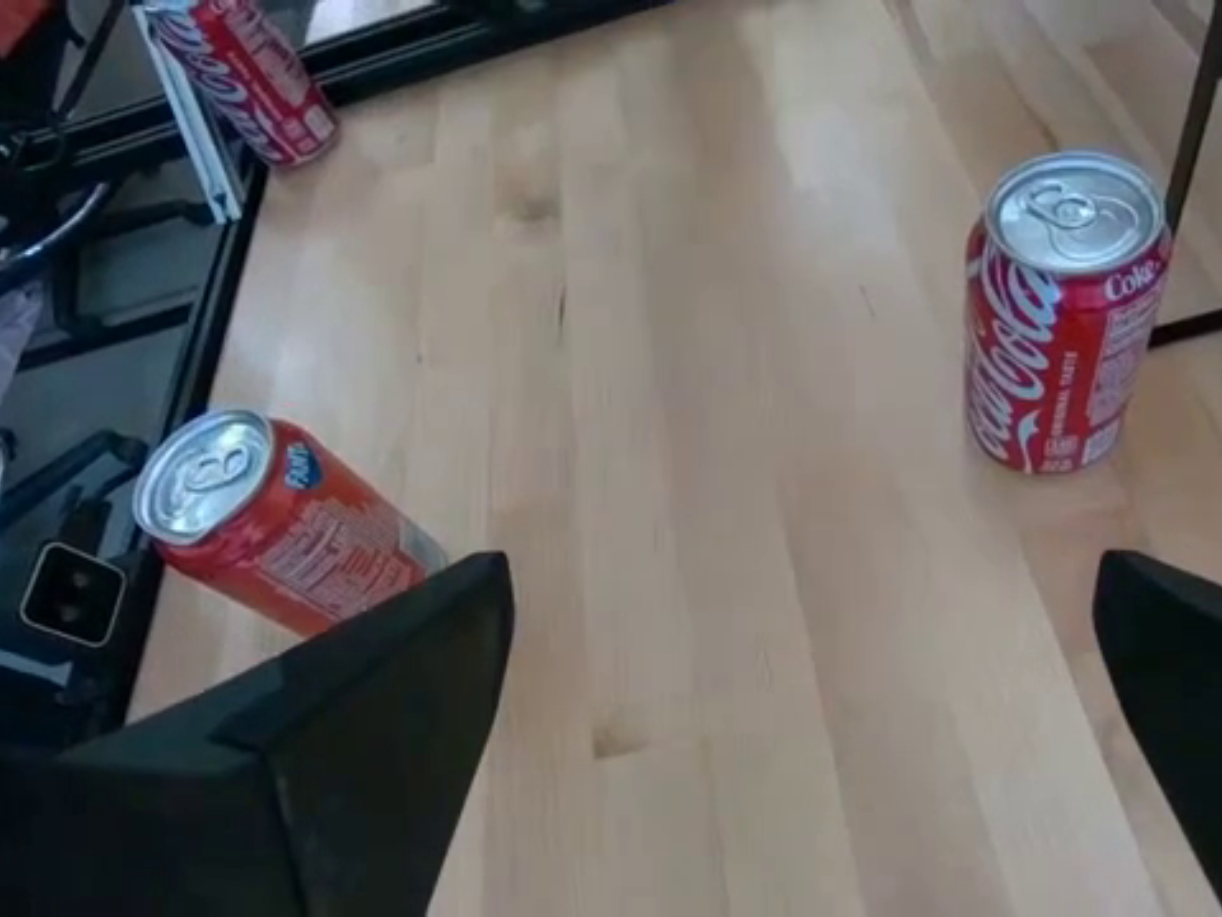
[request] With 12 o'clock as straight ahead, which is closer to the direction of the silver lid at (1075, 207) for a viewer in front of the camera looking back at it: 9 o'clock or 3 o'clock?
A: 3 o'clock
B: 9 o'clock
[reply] B
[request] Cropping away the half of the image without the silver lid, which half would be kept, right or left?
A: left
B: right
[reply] B
